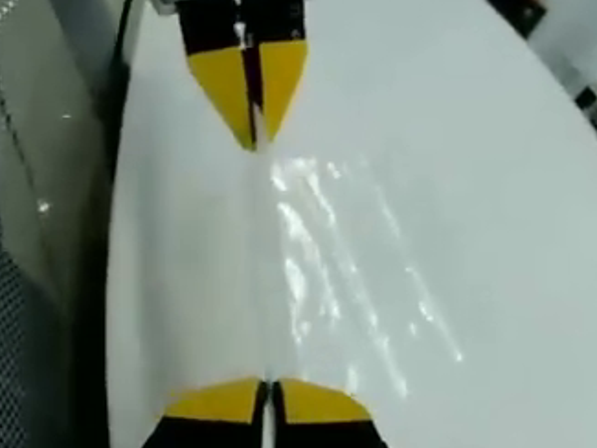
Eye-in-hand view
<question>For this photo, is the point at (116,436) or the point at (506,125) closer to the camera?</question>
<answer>point at (116,436)</answer>
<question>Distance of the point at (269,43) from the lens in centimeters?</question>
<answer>14.5</answer>
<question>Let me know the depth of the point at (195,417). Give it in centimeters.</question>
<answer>7.9</answer>
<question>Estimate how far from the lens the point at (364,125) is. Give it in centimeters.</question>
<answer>33.2</answer>
